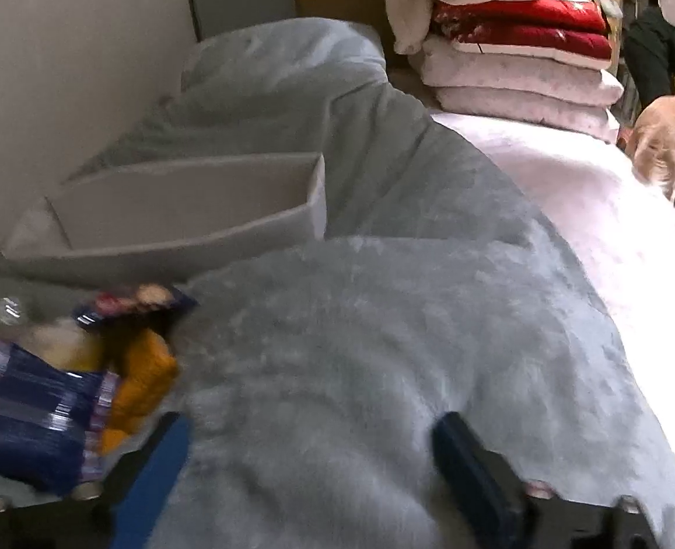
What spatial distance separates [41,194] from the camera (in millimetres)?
585

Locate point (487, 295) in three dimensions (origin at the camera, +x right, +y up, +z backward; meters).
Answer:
(0.061, -0.007, -0.138)

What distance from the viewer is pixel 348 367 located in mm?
119

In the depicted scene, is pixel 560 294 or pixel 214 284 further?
pixel 214 284

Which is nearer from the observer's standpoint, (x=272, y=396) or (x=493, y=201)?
(x=272, y=396)

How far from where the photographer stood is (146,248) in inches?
9.91

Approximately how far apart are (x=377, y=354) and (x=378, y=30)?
1289 millimetres

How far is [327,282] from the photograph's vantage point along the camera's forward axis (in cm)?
16.4

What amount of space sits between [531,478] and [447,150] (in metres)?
0.395

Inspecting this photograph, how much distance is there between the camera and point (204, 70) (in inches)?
29.67

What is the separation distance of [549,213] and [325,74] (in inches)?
17.37

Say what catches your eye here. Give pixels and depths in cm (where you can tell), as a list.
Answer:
- clear bottle [5, 315]
- dark blue snack bag [37, 417]
- tan dog [673, 137]
- orange pack [142, 382]: 16.7 cm
- gray cloth box [200, 207]: 37.3 cm

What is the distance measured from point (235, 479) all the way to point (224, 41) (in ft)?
3.413

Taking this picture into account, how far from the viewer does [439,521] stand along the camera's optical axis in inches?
2.97

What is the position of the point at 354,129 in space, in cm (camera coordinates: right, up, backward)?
(2.5, 20.2, -47.3)

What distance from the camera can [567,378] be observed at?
10.9 cm

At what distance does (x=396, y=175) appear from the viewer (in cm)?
41.6

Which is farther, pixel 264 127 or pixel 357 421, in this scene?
pixel 264 127
